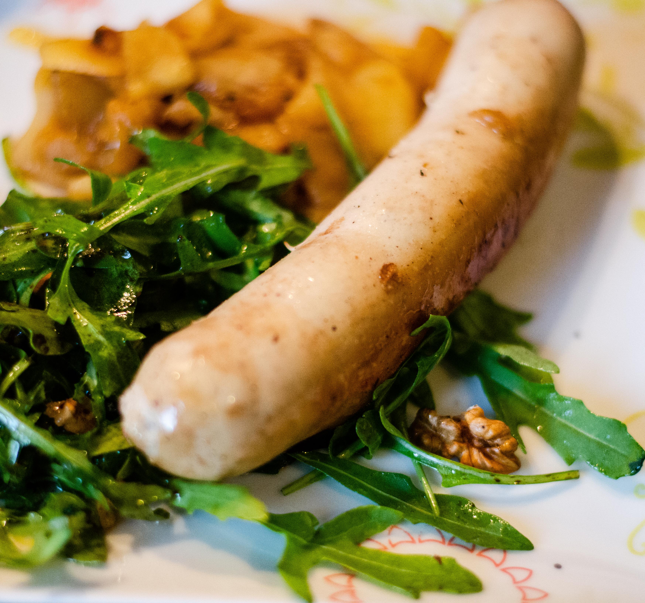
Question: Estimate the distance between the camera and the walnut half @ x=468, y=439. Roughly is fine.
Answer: 7 inches

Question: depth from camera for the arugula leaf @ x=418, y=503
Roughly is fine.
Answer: 7 inches

